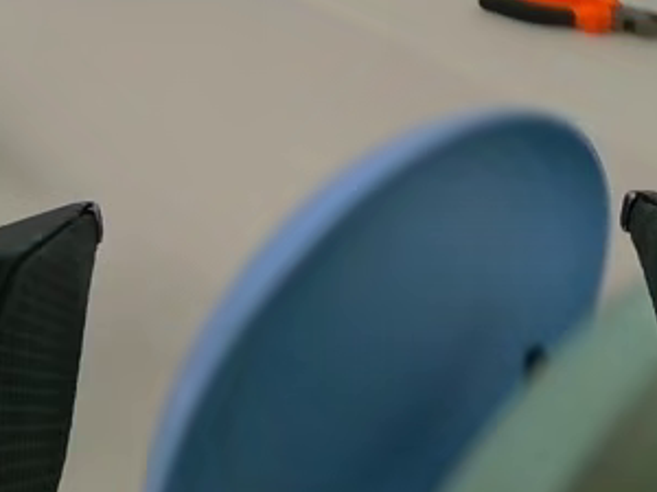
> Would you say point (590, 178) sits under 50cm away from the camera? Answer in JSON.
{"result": true}
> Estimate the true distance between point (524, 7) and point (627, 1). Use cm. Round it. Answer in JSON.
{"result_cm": 10}
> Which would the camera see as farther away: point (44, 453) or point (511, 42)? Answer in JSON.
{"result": "point (511, 42)"}
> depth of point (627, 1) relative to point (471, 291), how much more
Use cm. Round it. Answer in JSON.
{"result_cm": 41}
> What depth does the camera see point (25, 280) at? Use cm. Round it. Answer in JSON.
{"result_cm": 8}
